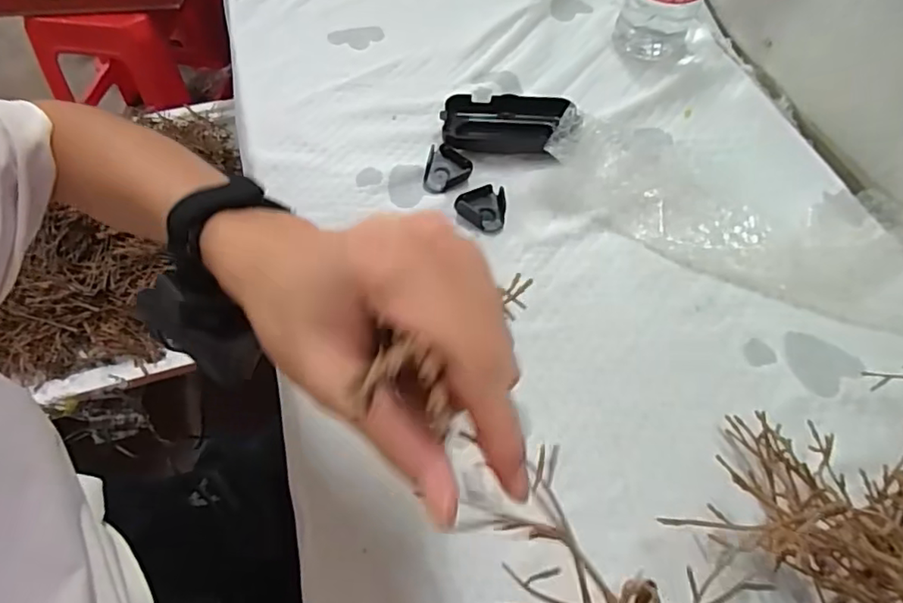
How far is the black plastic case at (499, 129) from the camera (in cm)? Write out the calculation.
Edges: (442, 110), (573, 113)
Real size ≈ 11.0 cm
Size in the image = √((573 − 442)² + (113 − 110)²) = 131 px
Focal length ≈ 580 px
Distance from the camera = focal length × real size / size in the image = 580 × 11.0 / 131 = 48.7 cm
